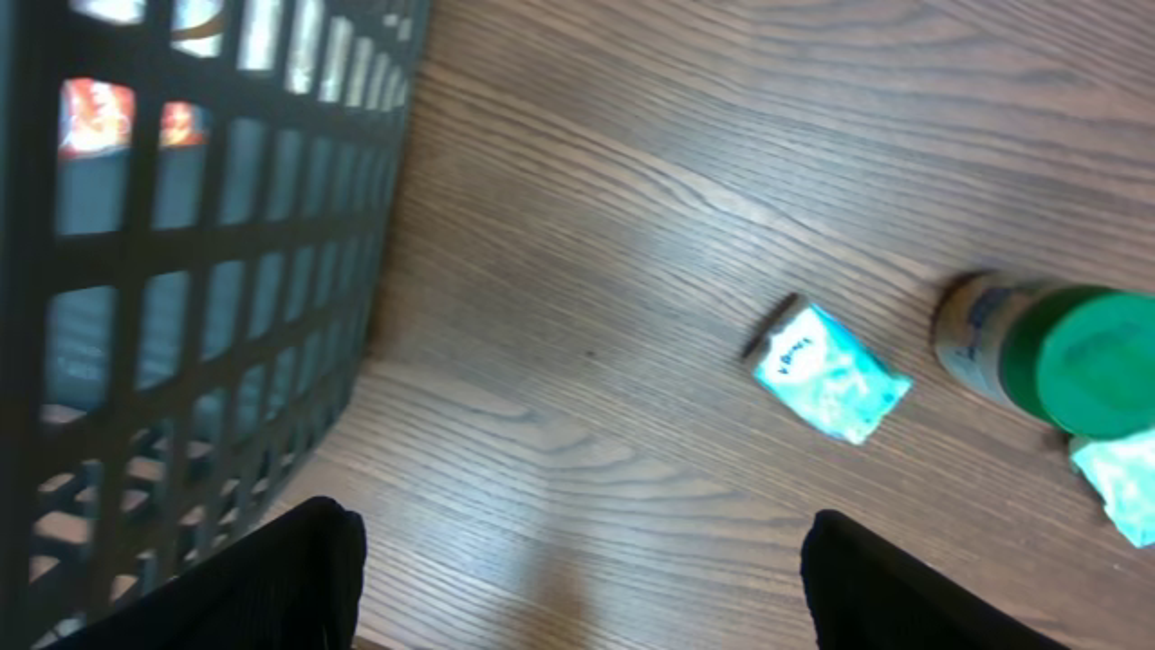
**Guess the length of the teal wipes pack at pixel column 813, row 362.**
7.8 centimetres

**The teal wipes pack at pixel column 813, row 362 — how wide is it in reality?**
4.9 centimetres

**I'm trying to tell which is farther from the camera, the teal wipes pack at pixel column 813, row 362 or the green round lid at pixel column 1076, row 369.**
the teal wipes pack

